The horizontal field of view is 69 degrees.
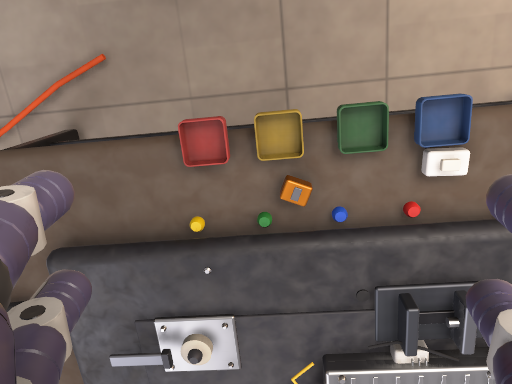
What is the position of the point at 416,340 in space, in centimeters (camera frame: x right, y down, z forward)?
(27.4, 25.4, 63.8)

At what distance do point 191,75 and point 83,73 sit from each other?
411 millimetres

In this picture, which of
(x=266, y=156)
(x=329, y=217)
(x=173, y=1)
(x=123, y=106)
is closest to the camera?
(x=266, y=156)

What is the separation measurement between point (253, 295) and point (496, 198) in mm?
572

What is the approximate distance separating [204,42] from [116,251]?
92.1 cm

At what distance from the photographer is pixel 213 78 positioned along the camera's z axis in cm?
138.5

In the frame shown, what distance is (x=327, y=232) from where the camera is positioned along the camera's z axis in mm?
675

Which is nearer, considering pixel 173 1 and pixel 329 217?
pixel 329 217

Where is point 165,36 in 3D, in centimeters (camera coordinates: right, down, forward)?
(-32.7, -56.1, 134.7)

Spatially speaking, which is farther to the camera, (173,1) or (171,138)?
(173,1)

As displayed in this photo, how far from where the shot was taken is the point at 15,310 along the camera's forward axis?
0.176m

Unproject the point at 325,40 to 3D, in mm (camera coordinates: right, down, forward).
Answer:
(246, -536, 1321)

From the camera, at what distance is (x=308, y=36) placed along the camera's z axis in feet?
4.329

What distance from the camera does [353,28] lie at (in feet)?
4.274

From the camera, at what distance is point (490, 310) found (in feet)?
0.592

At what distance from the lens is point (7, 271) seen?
116 mm

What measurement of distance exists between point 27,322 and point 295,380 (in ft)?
2.262

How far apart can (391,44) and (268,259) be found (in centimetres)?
101.2

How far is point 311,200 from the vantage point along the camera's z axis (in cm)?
69.4

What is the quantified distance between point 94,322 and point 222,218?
33.2 cm

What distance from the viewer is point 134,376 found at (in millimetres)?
783

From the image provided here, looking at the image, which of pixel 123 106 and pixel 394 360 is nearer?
pixel 394 360

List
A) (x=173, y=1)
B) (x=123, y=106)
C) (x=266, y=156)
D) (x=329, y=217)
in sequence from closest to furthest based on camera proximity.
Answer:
(x=266, y=156), (x=329, y=217), (x=173, y=1), (x=123, y=106)
